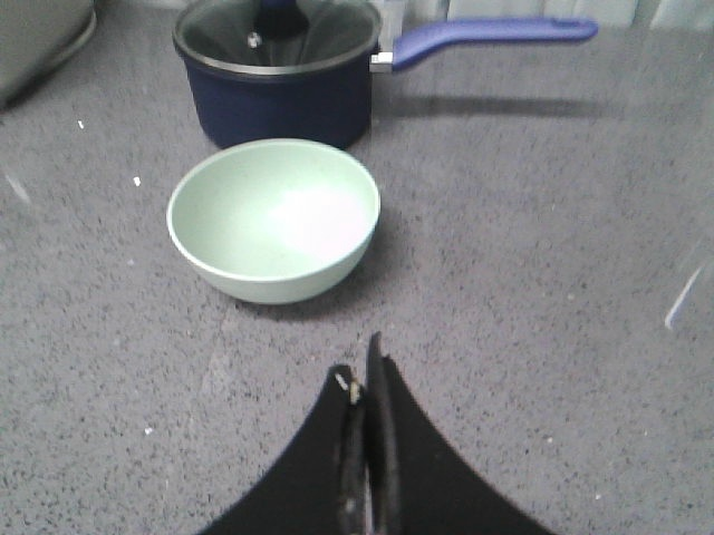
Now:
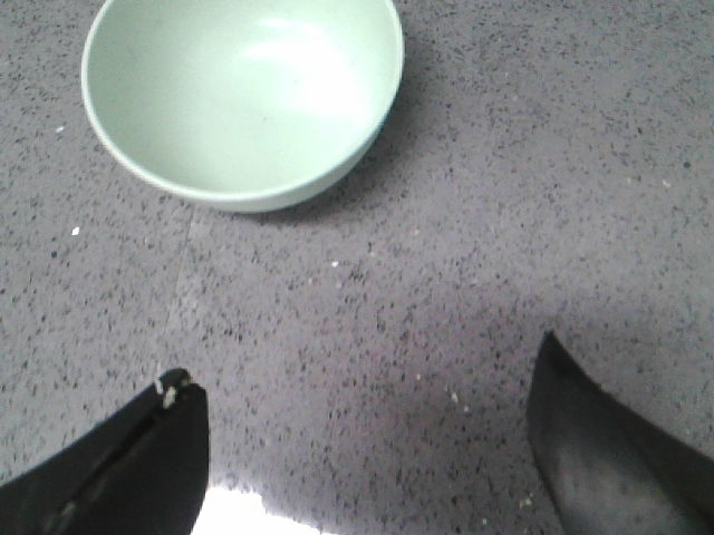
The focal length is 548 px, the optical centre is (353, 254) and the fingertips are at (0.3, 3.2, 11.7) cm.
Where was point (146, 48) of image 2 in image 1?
[205, 207]
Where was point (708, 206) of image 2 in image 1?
[602, 311]
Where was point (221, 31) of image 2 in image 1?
[255, 200]
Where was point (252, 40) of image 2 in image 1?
[275, 206]
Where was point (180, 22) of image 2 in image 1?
[229, 193]
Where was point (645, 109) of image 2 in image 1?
[550, 252]
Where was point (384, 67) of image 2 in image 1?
[367, 205]
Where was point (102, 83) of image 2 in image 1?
[178, 220]
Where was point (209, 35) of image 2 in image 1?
[247, 202]
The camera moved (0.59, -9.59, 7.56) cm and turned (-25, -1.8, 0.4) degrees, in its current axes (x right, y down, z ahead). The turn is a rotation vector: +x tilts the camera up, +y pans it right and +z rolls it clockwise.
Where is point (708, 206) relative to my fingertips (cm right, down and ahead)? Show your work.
In image 1: (602, 311)
Lens distortion: small
With the camera's turn undone = (602, 311) rotated by (25, 1.8, -0.4) degrees = (637, 62)
Disparity in y = 62 − 206 = -144 px
Pixels from centre = 62 − 254 = -192 px
Depth = (focal length × move down − pixels from centre × move ahead) / disparity = (548 × (-9.59) − (-192) × 7.56) / (-144) = (-5255.32 − (-1451.52)) / (-144) = -3803.8 / (-144) = 26.4 cm
Right of the camera ≈ 16.9 cm
Down from the camera ≈ -2.3 cm
From the fingertips = (right, down, depth) − fingertips = (16.9, -2.3, 26.4) − (0.3, 3.2, 11.7) = (16.6, -5.5, 14.7) cm
Is that point where the fingertips would close? no
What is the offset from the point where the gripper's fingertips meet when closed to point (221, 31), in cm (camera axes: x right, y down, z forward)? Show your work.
In image 1: (255, 200)
Lens distortion: small
With the camera's turn undone = (255, 200) rotated by (25, 1.8, -0.4) degrees = (258, -69)
Disparity in y = -69 − 31 = -100 px
Pixels from centre = -69 − 254 = -323 px
Depth = (focal length × move down − pixels from centre × move ahead) / disparity = (548 × (-9.59) − (-323) × 7.56) / (-100) = (-5255.32 − (-2441.88)) / (-100) = -2813.44 / (-100) = 28.1 cm
Right of the camera = (x − centre x) × depth / focal length = (221 − 353) × 28.1 / 548 = -6.8 cm
Down from the camera = (y − centre y) × depth / focal length = (31 − 254) × 28.1 / 548 = -11.4 cm
From the fingertips = (right, down, depth) − fingertips = (-6.8, -11.4, 28.1) − (0.3, 3.2, 11.7) = (-7.1, -14.6, 16.4) cm
Is that point where the fingertips would close? no
